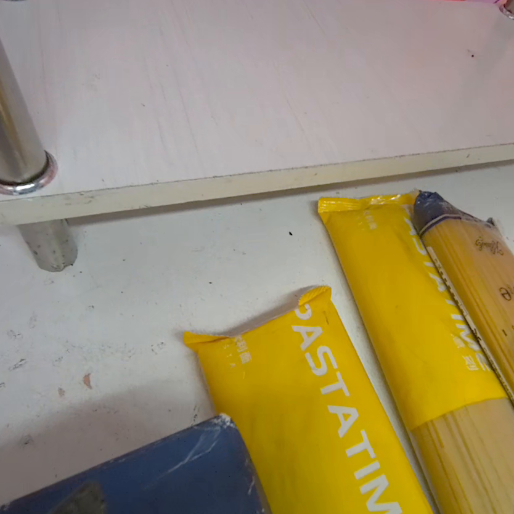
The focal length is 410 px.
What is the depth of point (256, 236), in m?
0.292
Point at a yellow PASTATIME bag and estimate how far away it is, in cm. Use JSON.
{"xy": [431, 358], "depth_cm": 23.4}
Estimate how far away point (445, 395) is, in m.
0.224
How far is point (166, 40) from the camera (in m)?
0.280
